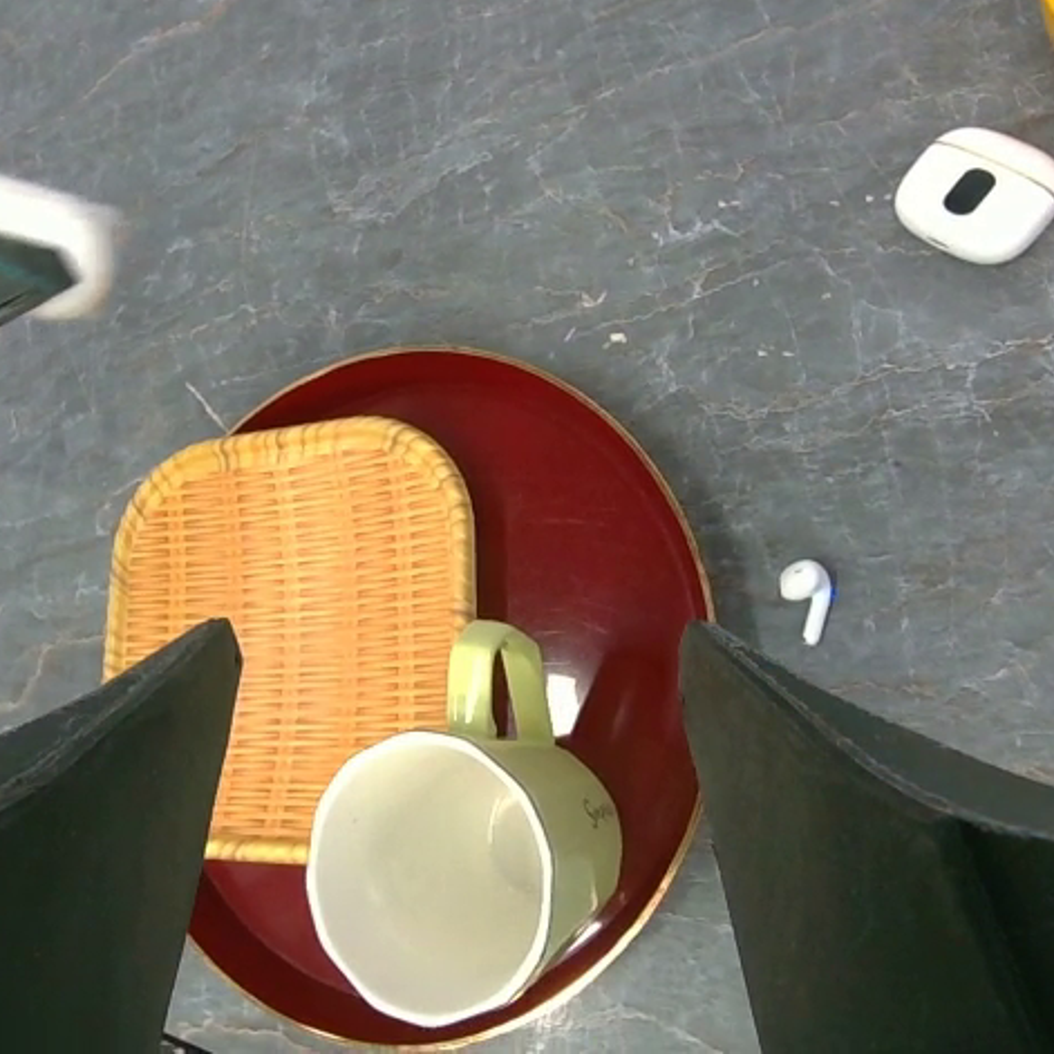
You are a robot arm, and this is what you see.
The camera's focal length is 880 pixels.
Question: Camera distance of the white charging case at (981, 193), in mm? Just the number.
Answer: 321

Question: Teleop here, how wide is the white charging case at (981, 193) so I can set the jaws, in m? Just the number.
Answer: 0.053

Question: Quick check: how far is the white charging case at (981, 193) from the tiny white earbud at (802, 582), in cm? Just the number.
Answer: 15.9

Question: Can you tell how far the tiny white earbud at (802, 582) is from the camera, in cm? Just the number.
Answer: 33.1

